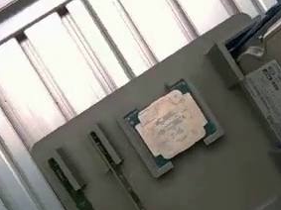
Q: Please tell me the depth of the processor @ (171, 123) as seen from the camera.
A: approximately 0.297 m
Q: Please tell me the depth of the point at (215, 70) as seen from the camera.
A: approximately 0.314 m
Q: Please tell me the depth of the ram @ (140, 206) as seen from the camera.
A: approximately 0.301 m
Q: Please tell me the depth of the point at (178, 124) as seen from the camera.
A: approximately 0.297 m
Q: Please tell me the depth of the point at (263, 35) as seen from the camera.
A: approximately 0.227 m
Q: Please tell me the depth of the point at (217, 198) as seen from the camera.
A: approximately 0.304 m
